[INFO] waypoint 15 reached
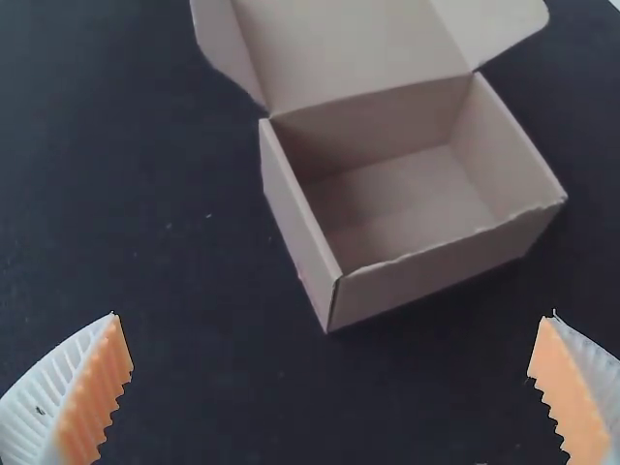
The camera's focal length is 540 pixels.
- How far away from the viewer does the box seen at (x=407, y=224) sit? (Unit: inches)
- 16.3in.
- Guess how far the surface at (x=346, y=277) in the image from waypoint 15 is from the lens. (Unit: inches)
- 11.4in.
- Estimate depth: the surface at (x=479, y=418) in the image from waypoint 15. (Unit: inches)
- 13.5in.
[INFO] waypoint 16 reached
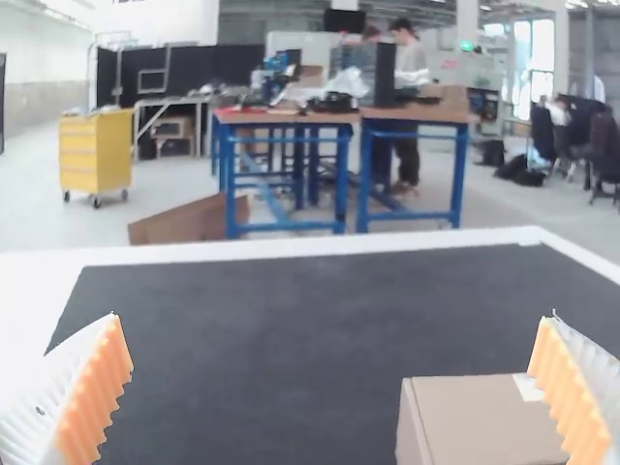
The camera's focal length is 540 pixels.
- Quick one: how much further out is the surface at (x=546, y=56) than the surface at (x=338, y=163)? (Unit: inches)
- 146.7in.
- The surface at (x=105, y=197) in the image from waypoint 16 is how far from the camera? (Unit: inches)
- 177.1in.
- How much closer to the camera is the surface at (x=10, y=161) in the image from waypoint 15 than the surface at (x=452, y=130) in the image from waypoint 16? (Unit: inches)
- 129.3in.
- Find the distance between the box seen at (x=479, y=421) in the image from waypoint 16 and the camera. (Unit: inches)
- 14.7in.
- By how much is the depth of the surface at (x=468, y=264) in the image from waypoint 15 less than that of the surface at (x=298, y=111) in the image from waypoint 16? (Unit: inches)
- 97.7in.
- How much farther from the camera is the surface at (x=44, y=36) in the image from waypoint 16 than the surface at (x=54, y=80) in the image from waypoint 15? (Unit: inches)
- 240.5in.
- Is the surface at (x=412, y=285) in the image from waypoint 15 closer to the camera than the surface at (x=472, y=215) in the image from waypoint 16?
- Yes.
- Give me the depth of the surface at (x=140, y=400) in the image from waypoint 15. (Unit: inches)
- 13.0in.
